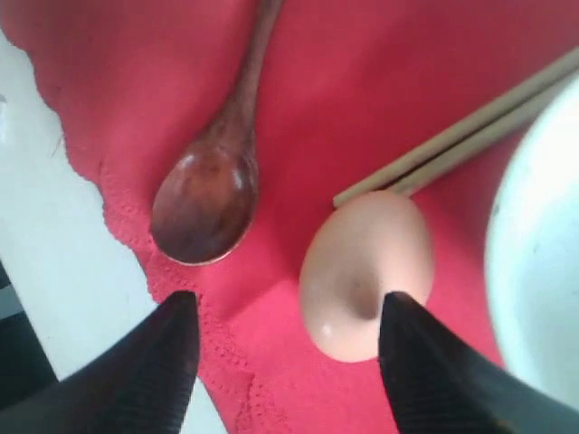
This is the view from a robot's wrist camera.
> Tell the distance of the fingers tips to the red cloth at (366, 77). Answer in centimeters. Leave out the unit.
10.2
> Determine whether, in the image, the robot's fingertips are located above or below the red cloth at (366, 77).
below
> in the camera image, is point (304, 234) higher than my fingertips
yes
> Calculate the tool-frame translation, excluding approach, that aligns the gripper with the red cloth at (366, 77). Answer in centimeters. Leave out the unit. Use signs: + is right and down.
[3.0, -5.7]
